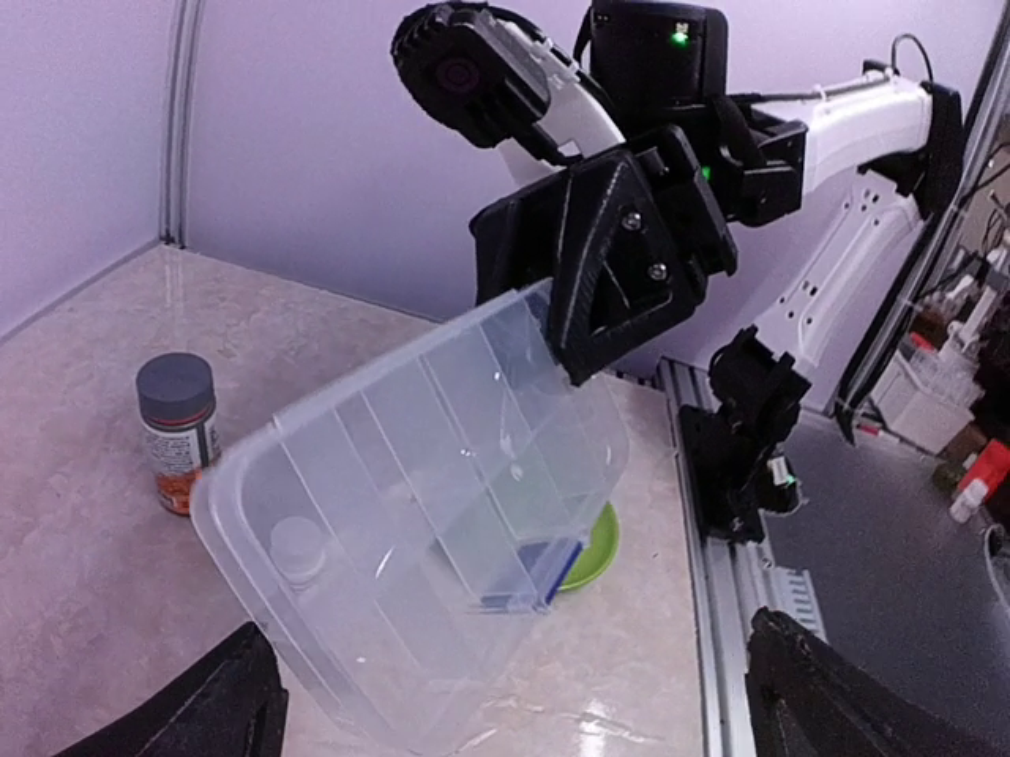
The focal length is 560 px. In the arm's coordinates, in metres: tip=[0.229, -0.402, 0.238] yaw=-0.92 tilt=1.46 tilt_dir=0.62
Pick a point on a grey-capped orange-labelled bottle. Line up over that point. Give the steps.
Grey-capped orange-labelled bottle: pixel (177, 398)
Spot straight below the gripper: (498, 682)
Gap right in the picture ~ -0.172 m
Gap up in the picture ~ 0.189 m
Picture right, in the arm's axes = (cos(yaw), sin(yaw)) = (cos(-0.92), sin(-0.92)) = (0.606, -0.796)
Picture up, in the arm's axes = (-sin(yaw), cos(yaw)) = (0.796, 0.606)
Move = gap right * picture right + gap up * picture up = -0.172 * (0.606, -0.796) + 0.189 * (0.796, 0.606) = (0.046, 0.251) m
New position = tip + move = (0.229, -0.402) + (0.046, 0.251) = (0.275, -0.151) m
Distance to move = sqrt(0.046**2 + 0.251**2) = 0.255 m
Lined up before moving (within 0.02 m)? 0.255 >= 0.02, so no
